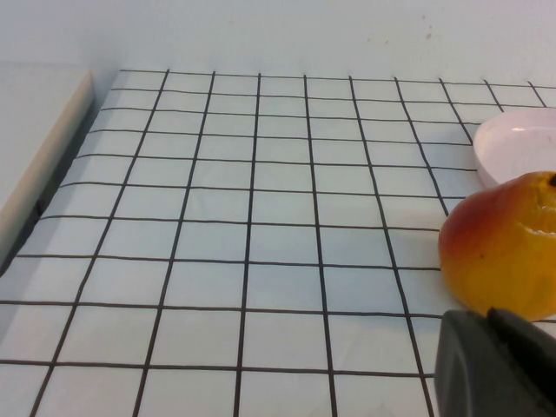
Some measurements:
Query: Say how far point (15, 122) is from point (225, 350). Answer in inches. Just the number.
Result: 12.3
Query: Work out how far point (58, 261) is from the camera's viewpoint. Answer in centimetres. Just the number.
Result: 36.9
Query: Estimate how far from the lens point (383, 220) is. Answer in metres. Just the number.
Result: 0.430
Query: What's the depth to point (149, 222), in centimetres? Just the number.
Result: 40.6
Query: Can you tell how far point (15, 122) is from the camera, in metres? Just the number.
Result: 0.488
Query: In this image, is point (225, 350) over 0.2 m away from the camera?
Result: yes
